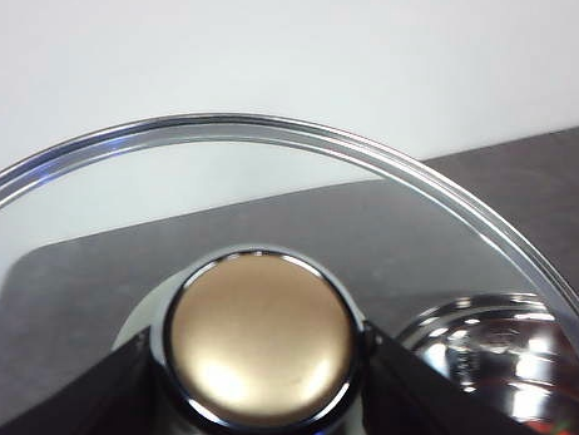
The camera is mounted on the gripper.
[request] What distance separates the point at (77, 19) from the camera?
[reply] The distance between the lens and the point at (77, 19) is 699 millimeters.
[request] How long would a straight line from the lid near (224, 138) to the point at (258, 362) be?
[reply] In the real scene, the lid near (224, 138) and the point at (258, 362) are separated by 118 millimeters, point to point.
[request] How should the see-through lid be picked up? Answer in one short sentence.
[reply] Grip it firmly by its central knob and lift it gently.
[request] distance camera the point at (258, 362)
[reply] The z-distance from the camera to the point at (258, 362) is 103 millimeters.
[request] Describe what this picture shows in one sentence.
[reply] A clear lid with a metal rim and a gold-topped knob is seen up close, with a shiny metal item on a dark grey surface and a pale area behind.
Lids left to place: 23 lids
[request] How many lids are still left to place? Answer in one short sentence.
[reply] There are 23 lids left to place.
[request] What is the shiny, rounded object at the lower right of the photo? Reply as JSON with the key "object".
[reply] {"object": "shiny metal bowl-like container"}
